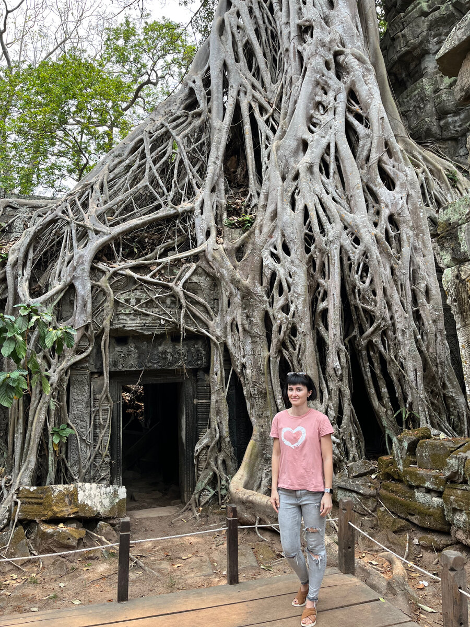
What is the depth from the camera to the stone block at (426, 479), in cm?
368.9
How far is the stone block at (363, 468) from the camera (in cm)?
453.5
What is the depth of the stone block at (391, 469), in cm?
418.8
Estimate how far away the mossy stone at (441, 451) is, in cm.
371.1
